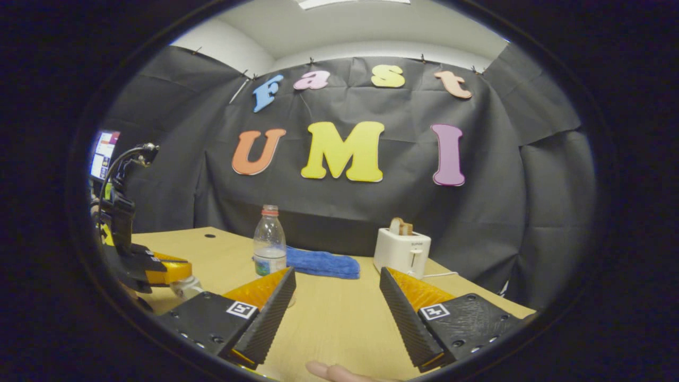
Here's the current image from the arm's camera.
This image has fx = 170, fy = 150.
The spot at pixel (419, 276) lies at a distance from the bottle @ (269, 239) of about 421 mm.
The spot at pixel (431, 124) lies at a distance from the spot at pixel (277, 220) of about 745 mm.
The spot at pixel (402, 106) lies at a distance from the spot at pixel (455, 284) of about 883 mm.
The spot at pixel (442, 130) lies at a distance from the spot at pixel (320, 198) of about 628 mm.
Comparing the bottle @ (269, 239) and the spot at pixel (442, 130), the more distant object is the spot at pixel (442, 130).
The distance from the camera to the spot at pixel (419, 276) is 411 mm.
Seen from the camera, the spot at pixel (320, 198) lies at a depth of 748 mm.
